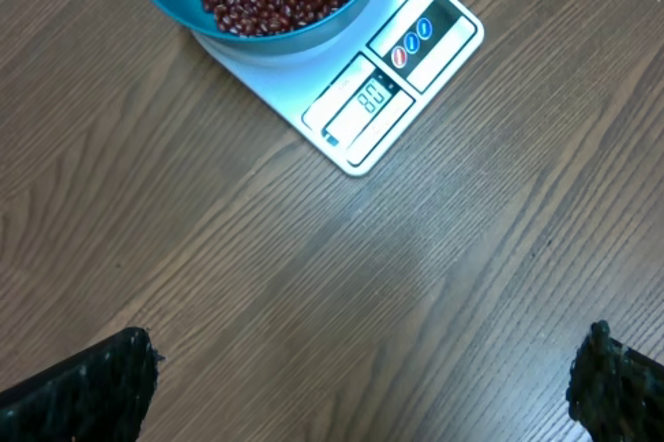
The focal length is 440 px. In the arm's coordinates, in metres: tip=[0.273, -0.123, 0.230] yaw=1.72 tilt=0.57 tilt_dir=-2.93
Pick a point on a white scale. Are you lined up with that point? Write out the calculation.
White scale: at (349, 89)
Going straight down, the gripper lands at: (382, 280)
Gap right in the picture ≈ -0.025 m
Gap up in the picture ≈ 0.138 m
Picture right, in the arm's axes = (cos(yaw), sin(yaw)) = (cos(1.72), sin(1.72)) = (-0.149, 0.989)
Picture up, in the arm's axes = (-sin(yaw), cos(yaw)) = (-0.989, -0.149)
Move = gap right · picture right + gap up · picture up = -0.025 · (-0.149, 0.989) + 0.138 · (-0.989, -0.149) = (-0.133, -0.045) m
Goal = tip + move = (0.273, -0.123) + (-0.133, -0.045) = (0.140, -0.168) m
Distance to move = √((-0.133)² + (-0.045)²) = 0.140 m
Lined up (within 0.02 m)? 0.140 ≥ 0.02, so no
